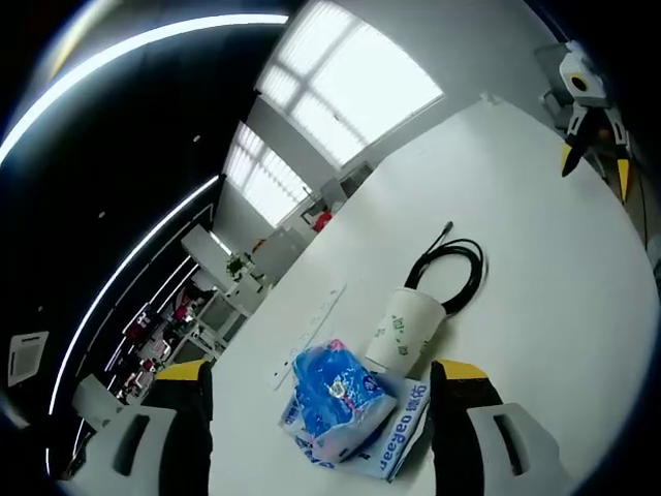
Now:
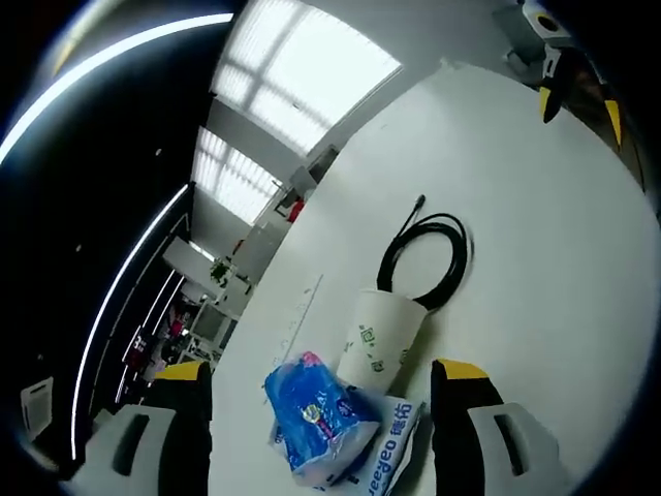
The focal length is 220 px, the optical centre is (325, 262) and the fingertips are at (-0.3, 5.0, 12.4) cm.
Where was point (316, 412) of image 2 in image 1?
[341, 389]
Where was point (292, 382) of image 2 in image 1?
[320, 364]
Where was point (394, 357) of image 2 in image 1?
[417, 345]
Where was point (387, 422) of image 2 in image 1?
[403, 401]
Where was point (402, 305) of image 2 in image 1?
[429, 303]
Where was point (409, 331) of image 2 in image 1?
[431, 326]
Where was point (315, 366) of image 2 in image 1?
[342, 351]
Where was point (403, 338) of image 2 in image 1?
[426, 331]
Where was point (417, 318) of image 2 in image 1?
[438, 318]
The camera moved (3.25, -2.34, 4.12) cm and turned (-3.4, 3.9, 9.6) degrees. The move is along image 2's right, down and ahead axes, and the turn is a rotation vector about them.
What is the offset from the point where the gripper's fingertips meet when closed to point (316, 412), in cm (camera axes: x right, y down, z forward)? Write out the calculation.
Same point in image 1: (341, 389)
Lens distortion: too large to triangulate
Depth: about 16.7 cm
Right of the camera: about -0.8 cm
Down from the camera: about 13.7 cm
Offset = (right, down, depth) - fingertips = (-0.8, 13.7, 16.7) - (-0.3, 5.0, 12.4) = (-0.5, 8.7, 4.3) cm
Between the fingers? no
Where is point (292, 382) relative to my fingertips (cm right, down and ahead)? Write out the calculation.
Same point in image 1: (320, 364)
Lens distortion: too large to triangulate
Depth: about 20.9 cm
Right of the camera: about -3.5 cm
Down from the camera: about 12.9 cm
Offset = (right, down, depth) - fingertips = (-3.5, 12.9, 20.9) - (-0.3, 5.0, 12.4) = (-3.2, 7.9, 8.5) cm
Between the fingers? no
